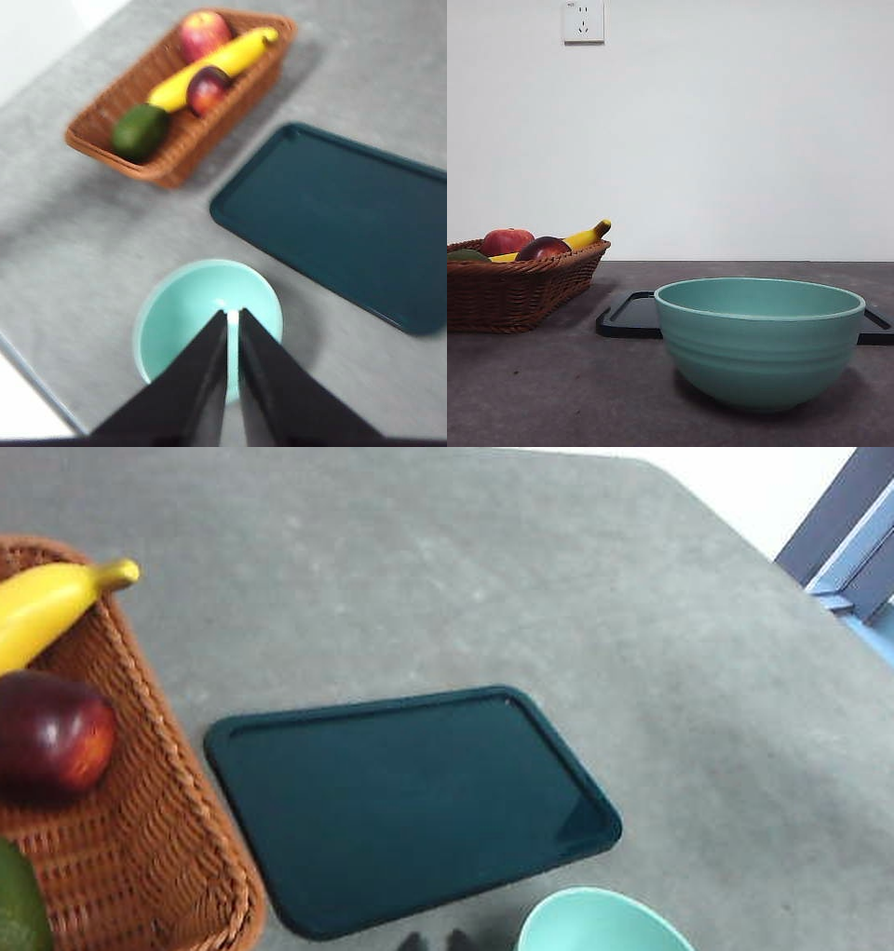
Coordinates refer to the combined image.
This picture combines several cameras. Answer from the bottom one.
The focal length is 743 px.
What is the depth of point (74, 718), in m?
0.35
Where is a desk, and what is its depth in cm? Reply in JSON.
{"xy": [443, 575], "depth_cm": 70.6}
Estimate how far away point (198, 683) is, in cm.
49.6
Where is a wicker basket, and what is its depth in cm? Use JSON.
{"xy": [172, 856], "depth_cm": 36.0}
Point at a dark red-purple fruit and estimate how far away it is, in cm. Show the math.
Position in the image: (45, 733)
Edge pixels: (34, 805), (53, 674)
Apparent span = √((53 - 34)² + (805 - 674)²) = 132 px
Physical span ≈ 6.3 cm
Depth = focal length × physical span / apparent span = 743 × 6.3 / 132 = 35.5 cm
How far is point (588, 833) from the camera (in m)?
0.53
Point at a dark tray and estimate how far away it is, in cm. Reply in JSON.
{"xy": [408, 800], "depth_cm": 48.9}
